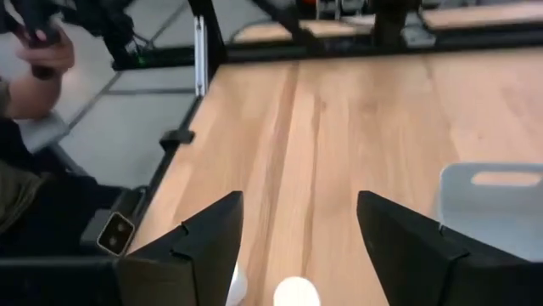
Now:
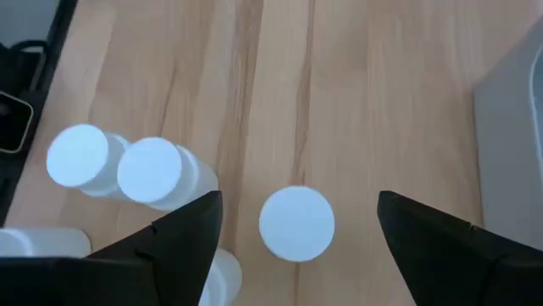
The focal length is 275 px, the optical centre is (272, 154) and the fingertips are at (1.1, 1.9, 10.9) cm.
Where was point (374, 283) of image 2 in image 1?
out of view
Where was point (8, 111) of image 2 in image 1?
[123, 228]
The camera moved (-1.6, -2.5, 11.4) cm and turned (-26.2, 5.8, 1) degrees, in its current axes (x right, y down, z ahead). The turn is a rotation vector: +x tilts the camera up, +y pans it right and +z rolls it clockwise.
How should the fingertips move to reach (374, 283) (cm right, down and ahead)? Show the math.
In image 1: out of view, so can't triangulate
Depth ≈ 18.4 cm
Right of the camera = (x − centre x) × depth / focal length = (374 − 272) × 18.4 / 275 = 6.8 cm
Down from the camera = (y − centre y) × depth / focal length = (283 − 154) × 18.4 / 275 = 8.6 cm
From the fingertips = (right, down, depth) − fingertips = (6.8, 8.6, 18.4) − (1.1, 1.9, 10.9) = (5.7, 6.7, 7.5) cm
Between the fingers? no
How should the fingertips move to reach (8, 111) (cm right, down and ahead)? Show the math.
In image 1: (123, 228)
Lens distortion: small
Without the rotation = (123, 228) rotated by (26.2, -5.8, -1) degrees = (88, 103)
Shift in x = 88 − 8 = 80 px
Pixels from centre = 88 − 272 = -184 px
Depth = (focal length × move right − pixels from centre × move ahead) / shift = (275 × (-1.6) − (-184) × 11.4) / 80 = (-440 − (-2097.6)) / 80 = 1657.6 / 80 = 20.7 cm
Right of the camera ≈ -20.1 cm
Down from the camera ≈ -3.2 cm
From the fingertips = (right, down, depth) − fingertips = (-20.1, -3.2, 20.7) − (1.1, 1.9, 10.9) = (-21.2, -5.1, 9.8) cm
Between the fingers? no
